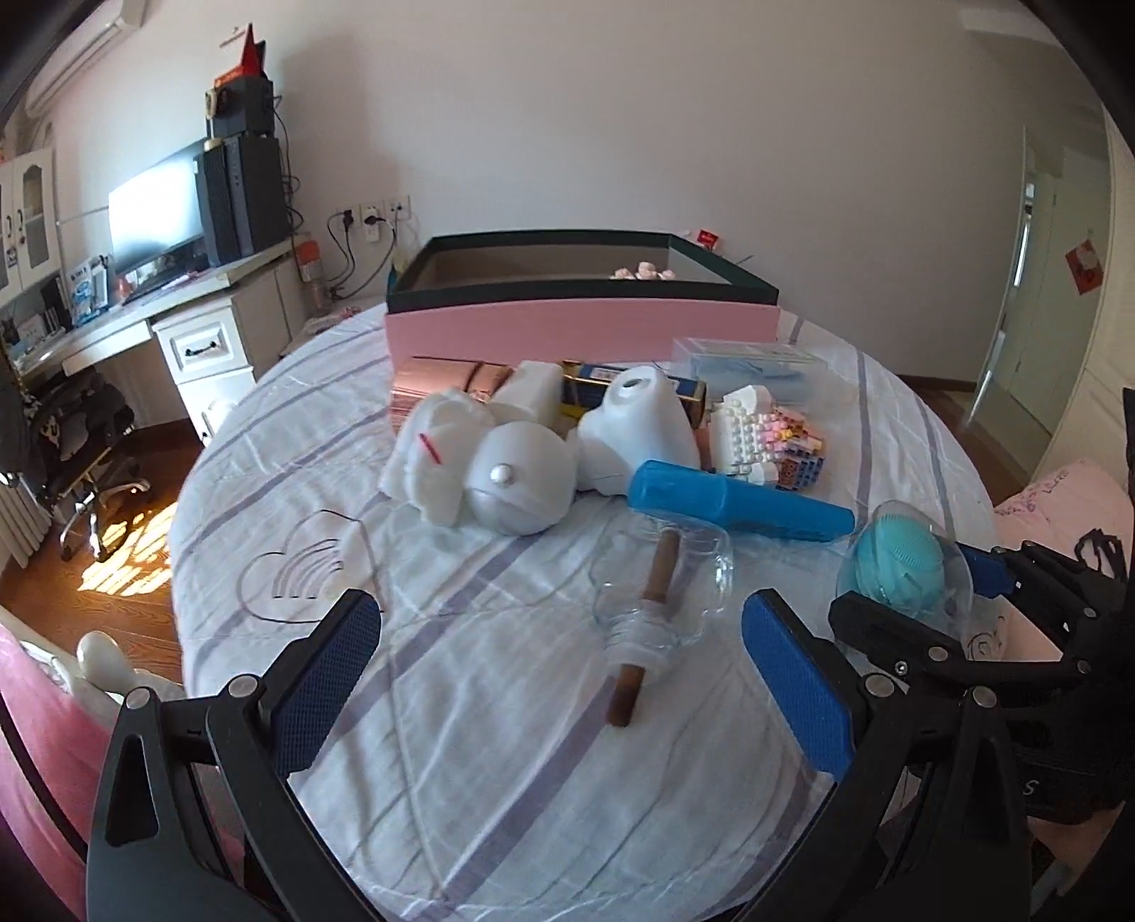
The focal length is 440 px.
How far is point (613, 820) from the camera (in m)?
0.086
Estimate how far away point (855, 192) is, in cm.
126.2
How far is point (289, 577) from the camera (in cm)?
14.7
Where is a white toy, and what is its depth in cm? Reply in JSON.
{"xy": [514, 471], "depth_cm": 14.5}
